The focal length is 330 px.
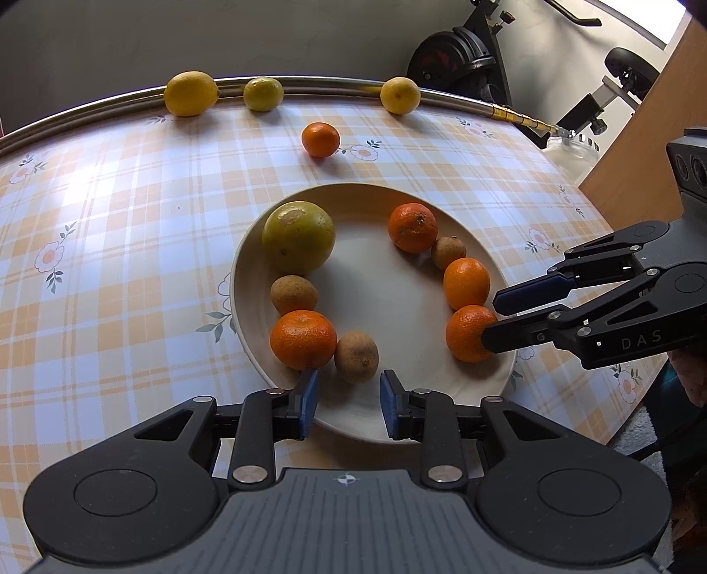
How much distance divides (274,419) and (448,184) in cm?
31.8

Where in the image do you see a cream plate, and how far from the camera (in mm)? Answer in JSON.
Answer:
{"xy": [389, 305], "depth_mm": 229}

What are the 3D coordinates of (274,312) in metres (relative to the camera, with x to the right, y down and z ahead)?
(-0.047, 0.015, 0.194)

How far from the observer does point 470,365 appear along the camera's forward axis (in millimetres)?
212

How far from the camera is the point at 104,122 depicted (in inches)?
11.22

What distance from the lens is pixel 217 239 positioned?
229mm

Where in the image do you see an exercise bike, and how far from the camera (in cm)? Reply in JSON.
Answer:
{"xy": [460, 53], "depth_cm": 98.7}

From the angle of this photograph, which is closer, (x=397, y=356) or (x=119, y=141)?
(x=397, y=356)

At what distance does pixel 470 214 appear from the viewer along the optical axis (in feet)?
1.06

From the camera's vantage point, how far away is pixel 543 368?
236 millimetres

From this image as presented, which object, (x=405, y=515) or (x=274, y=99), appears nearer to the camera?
(x=405, y=515)

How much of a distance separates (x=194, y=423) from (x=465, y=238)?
0.24 metres

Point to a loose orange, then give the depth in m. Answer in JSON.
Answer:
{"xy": [320, 139], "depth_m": 0.292}

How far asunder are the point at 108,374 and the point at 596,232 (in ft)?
1.93

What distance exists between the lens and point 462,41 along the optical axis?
959 mm

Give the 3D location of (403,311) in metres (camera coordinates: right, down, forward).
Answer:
(0.035, 0.017, 0.229)

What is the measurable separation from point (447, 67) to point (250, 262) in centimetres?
129.3

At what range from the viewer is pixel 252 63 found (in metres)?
1.11

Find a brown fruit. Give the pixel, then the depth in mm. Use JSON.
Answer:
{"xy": [356, 357], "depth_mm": 173}

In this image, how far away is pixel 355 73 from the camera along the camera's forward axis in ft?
4.31

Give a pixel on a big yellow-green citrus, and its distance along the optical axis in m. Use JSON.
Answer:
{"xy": [298, 237], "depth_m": 0.195}

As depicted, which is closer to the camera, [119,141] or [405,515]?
[405,515]
